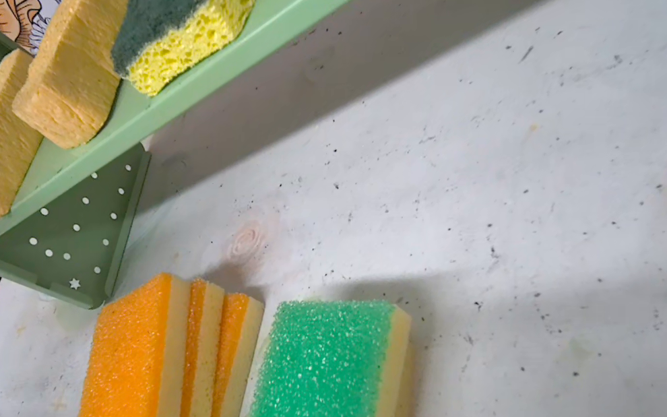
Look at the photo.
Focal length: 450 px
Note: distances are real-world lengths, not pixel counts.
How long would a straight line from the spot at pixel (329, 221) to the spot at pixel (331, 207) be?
0.011 meters
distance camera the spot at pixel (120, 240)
0.471 meters
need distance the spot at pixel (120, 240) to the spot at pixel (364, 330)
0.362 meters
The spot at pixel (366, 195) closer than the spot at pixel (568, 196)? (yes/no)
no
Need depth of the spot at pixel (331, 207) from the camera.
0.311 meters
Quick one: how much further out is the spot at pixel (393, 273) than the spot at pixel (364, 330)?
0.058 meters
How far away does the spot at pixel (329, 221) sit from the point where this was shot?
0.305 meters
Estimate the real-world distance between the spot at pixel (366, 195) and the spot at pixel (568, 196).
0.121 meters
